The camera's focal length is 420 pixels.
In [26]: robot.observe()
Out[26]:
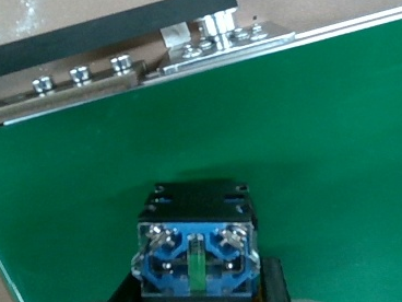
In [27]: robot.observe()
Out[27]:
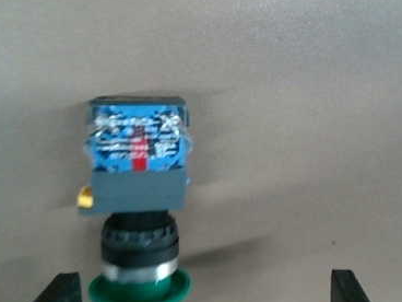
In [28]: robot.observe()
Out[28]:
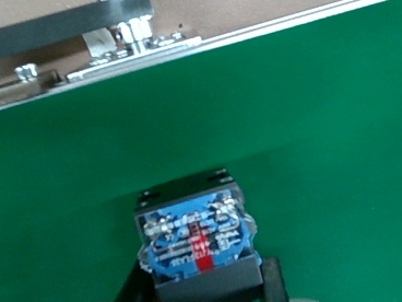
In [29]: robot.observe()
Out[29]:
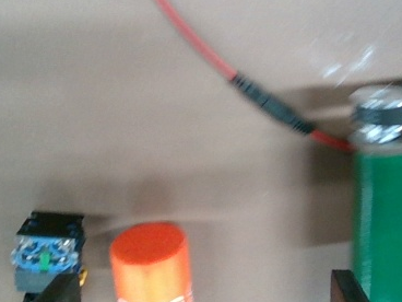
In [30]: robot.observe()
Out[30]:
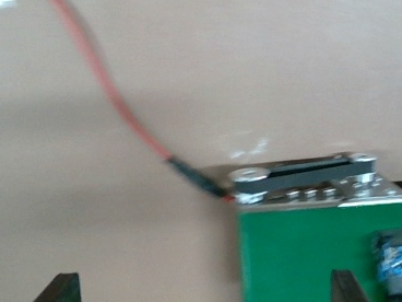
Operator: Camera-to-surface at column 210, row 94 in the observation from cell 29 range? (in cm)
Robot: 25.5 cm
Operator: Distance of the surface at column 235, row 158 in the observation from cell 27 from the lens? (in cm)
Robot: 18.3 cm
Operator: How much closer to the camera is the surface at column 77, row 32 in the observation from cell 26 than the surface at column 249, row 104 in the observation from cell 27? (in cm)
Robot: 2.5 cm
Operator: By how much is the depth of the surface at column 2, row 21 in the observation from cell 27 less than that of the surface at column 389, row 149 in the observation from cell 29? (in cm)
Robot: 4.2 cm
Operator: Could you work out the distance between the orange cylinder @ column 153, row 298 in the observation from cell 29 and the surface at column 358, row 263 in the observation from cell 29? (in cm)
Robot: 12.0 cm
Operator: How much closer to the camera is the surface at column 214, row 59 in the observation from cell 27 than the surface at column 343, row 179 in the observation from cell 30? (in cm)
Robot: 18.5 cm
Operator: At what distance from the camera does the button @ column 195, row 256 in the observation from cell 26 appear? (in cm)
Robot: 12.7 cm
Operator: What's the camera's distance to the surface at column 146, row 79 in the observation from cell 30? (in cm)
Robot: 37.0 cm
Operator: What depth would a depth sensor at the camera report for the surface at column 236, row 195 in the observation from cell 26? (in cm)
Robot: 14.4 cm
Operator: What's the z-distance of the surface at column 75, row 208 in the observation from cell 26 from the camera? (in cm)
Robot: 16.3 cm
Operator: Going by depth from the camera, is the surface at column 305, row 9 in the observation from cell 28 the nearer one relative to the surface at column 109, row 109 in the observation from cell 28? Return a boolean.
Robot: false
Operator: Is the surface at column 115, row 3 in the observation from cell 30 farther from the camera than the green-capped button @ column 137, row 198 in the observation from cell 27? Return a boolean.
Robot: true
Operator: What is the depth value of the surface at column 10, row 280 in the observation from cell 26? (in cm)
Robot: 17.7 cm
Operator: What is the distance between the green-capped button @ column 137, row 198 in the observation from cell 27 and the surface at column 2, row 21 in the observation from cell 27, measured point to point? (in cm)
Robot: 8.3 cm
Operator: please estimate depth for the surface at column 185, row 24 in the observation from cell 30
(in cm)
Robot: 35.8 cm
